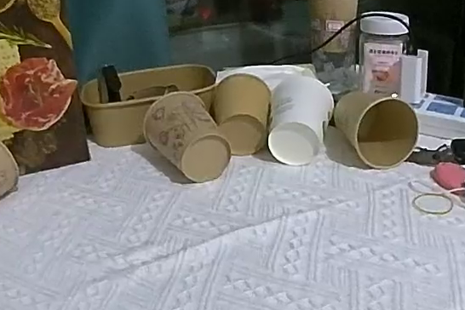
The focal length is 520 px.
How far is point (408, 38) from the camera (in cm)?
63.9
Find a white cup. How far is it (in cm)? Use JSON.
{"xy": [300, 121], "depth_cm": 52.3}
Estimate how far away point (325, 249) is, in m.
0.41
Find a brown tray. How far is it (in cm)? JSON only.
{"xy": [118, 123], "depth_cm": 60.5}
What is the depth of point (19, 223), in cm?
48.4
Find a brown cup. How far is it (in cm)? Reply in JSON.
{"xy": [376, 131], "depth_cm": 53.8}
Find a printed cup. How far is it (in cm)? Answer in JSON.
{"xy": [187, 138], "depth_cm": 50.4}
